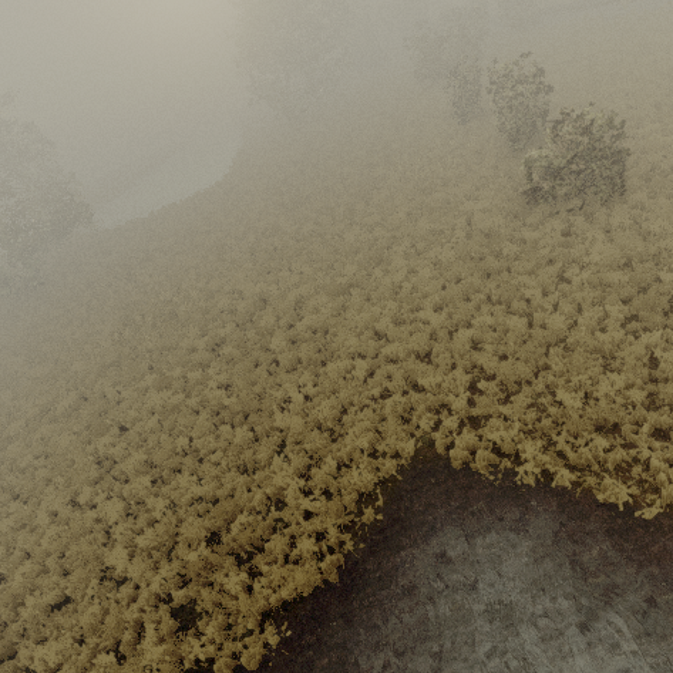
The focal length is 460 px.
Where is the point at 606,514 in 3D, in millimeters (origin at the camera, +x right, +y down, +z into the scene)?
(4680, 3054, 8328)

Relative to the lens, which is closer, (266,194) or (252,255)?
(252,255)

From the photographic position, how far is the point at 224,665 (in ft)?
28.0

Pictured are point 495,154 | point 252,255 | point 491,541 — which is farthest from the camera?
point 252,255

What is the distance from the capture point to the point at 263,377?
14505mm

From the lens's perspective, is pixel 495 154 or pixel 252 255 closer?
pixel 495 154

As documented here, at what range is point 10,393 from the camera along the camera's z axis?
68.9 feet

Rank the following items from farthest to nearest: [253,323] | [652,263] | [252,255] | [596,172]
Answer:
1. [252,255]
2. [253,323]
3. [596,172]
4. [652,263]

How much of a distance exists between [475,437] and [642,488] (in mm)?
2937

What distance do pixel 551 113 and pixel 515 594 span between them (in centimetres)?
2162

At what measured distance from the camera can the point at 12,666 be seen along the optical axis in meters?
10.2

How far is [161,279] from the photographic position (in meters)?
25.0

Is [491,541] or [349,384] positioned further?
[349,384]

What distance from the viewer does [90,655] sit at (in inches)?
383

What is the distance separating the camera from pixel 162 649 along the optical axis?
29.0 feet

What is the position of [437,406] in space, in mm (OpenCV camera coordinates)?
(2392, 1624, 11116)

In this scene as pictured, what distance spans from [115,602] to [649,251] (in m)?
15.6

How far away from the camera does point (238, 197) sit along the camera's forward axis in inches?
1251

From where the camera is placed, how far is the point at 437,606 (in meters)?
8.29

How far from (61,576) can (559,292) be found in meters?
15.1
